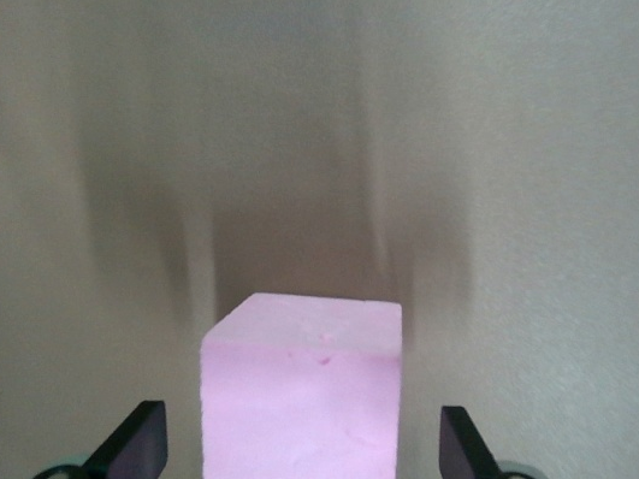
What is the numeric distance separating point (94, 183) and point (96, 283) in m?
0.046

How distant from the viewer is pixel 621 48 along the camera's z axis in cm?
16.2

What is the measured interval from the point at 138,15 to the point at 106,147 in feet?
0.188

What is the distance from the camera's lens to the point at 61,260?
8.73 inches

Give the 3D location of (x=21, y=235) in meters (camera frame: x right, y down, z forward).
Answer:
(-0.142, -0.002, 0.224)

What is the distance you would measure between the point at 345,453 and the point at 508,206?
0.352ft

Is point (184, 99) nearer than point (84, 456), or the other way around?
point (184, 99)

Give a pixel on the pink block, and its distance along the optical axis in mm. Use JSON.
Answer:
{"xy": [301, 429], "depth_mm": 143}

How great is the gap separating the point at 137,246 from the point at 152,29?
92 millimetres

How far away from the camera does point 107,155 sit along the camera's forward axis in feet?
0.687

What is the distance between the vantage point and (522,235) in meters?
0.177

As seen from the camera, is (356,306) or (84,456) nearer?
(356,306)

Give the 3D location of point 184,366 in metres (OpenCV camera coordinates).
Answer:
(-0.062, 0.059, 0.216)

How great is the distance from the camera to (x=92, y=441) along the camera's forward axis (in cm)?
23.3

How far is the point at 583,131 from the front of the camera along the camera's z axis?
168 mm

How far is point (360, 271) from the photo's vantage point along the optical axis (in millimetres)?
192

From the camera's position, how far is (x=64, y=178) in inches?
8.48

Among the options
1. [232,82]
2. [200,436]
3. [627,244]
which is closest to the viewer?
[627,244]
